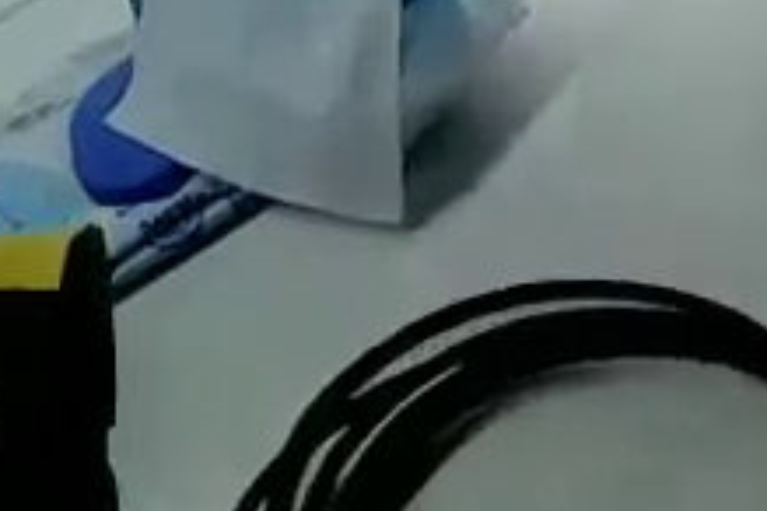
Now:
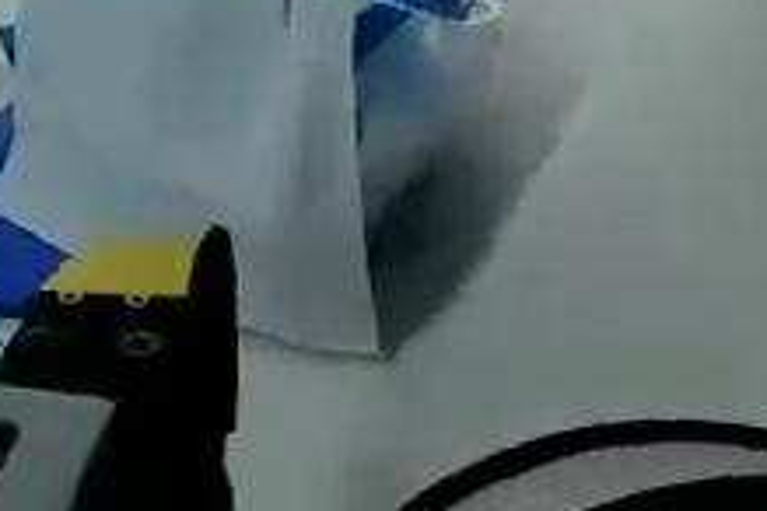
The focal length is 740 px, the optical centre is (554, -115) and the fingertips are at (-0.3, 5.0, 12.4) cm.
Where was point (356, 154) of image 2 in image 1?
[398, 73]
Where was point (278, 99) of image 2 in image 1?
[341, 35]
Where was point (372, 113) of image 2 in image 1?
[413, 47]
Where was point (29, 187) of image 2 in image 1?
[142, 109]
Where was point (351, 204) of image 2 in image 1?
[391, 111]
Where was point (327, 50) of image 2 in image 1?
out of view
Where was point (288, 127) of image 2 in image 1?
[346, 54]
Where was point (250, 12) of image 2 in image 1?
out of view
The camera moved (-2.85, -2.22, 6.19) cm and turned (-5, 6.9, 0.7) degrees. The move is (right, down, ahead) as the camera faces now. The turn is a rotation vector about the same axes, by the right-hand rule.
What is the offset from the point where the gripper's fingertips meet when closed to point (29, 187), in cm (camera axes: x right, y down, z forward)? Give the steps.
In image 1: (142, 109)
Lens distortion: too large to triangulate
Depth by eye ≈ 16.6 cm
Right of the camera ≈ -15.7 cm
Down from the camera ≈ 9.0 cm
From the fingertips = (right, down, depth) - fingertips = (-15.7, 9.0, 16.6) - (-0.3, 5.0, 12.4) = (-15.4, 4.0, 4.2) cm
Would closing now pinch that exact spot? no
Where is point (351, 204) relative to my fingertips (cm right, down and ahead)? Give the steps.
In image 1: (391, 111)
Lens distortion: too large to triangulate
Depth by eye ≈ 14.2 cm
Right of the camera ≈ -4.3 cm
Down from the camera ≈ 6.7 cm
From the fingertips = (right, down, depth) - fingertips = (-4.3, 6.7, 14.2) - (-0.3, 5.0, 12.4) = (-4.0, 1.7, 1.8) cm
Would closing now pinch that exact spot? no
